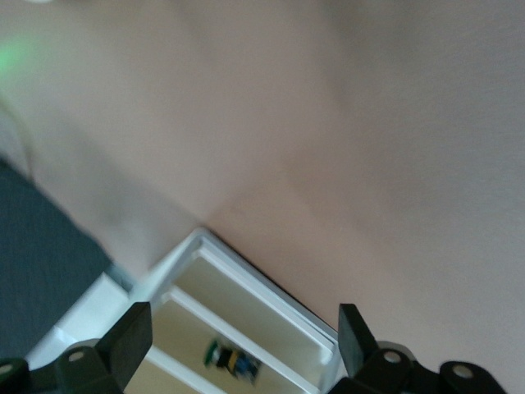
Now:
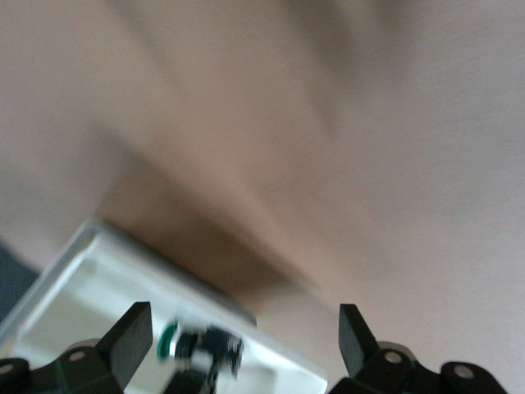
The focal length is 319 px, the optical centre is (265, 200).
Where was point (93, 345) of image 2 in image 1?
on the gripper
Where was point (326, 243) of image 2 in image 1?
[459, 273]
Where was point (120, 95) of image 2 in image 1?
[274, 123]
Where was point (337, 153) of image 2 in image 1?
[504, 184]
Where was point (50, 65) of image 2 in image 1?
[212, 95]
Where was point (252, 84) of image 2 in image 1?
[425, 116]
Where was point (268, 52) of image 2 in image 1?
[455, 86]
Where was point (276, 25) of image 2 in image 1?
[474, 61]
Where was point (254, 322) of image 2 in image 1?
hidden
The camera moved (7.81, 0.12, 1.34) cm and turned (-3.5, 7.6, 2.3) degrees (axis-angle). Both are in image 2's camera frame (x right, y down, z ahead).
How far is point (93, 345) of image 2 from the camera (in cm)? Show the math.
In image 1: it moves with the camera, so can't triangulate
Depth by eye ≈ 11.2 cm
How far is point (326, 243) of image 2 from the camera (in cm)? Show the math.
In image 1: (459, 273)
Lens distortion: small
Without the rotation = (459, 273) rotated by (3.5, -7.6, -2.3) degrees = (405, 242)
Parallax in x = 405 - 326 = 79 px
Pixels from centre = 405 - 265 = 140 px
Depth = (focal length * move right - pixels from centre * move ahead) / parallax = (319 * 7.81 - 140 * 1.34) / 79 = (2491.39 - 187.6) / 79 = 2303.79 / 79 = 29.2 cm
